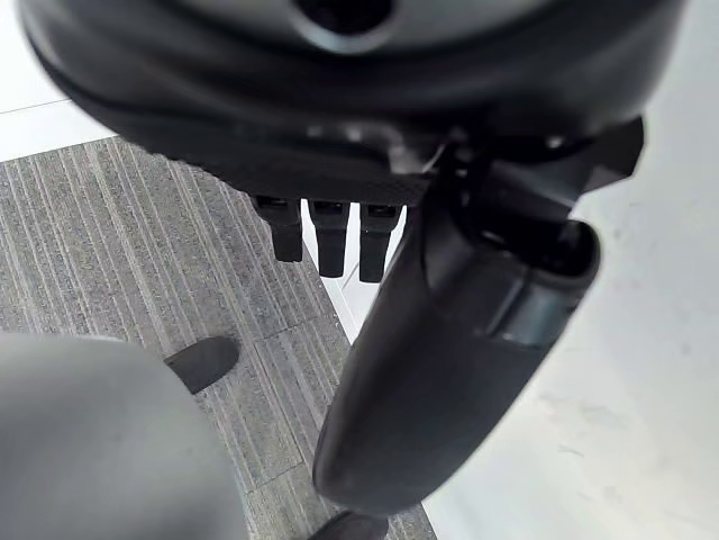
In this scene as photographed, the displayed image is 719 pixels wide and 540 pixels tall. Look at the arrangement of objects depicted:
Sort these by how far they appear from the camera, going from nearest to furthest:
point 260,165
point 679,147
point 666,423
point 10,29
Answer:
point 260,165, point 679,147, point 666,423, point 10,29

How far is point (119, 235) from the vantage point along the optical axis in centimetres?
61.2

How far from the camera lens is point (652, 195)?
10.7cm

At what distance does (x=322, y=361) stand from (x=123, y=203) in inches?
18.38

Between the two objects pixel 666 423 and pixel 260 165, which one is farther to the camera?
pixel 666 423

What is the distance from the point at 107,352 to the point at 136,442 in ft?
0.103

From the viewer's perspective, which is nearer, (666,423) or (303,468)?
(666,423)

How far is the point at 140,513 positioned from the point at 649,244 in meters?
0.198

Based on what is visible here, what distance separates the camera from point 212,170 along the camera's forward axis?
70 mm

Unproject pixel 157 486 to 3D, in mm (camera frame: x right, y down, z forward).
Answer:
(-60, 57, 95)

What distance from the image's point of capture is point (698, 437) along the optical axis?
125 millimetres

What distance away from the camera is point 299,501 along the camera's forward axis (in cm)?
57.6

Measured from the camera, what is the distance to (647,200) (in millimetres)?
109

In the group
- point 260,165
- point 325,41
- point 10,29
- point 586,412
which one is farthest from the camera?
point 10,29

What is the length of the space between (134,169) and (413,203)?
2.495ft

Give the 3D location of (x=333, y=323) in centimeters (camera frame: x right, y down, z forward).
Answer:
(-8.3, 8.1, 67.2)

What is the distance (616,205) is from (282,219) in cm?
11.7

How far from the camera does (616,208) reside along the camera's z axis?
11.9cm

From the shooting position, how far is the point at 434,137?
5.3 centimetres

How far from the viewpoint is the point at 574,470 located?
0.655 ft

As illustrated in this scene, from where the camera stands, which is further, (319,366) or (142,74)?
(319,366)

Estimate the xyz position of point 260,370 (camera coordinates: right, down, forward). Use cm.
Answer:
(-20.6, 15.9, 61.4)

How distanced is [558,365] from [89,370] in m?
0.195
